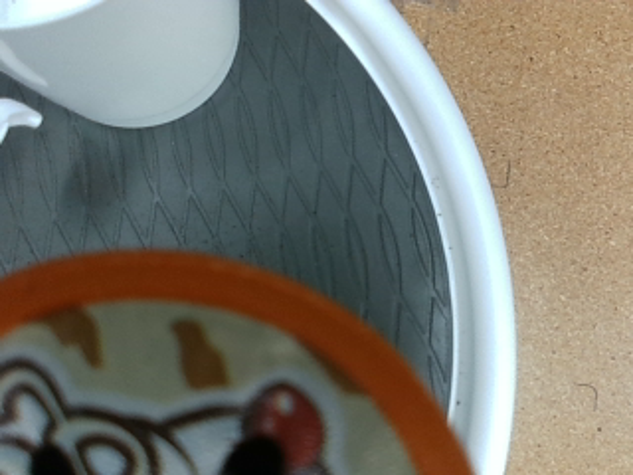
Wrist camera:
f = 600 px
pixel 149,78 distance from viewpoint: 15.2 centimeters
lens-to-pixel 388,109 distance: 18.5 centimeters
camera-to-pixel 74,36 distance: 11.1 centimeters
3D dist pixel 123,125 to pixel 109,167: 1.3 centimeters
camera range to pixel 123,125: 18.0 centimeters
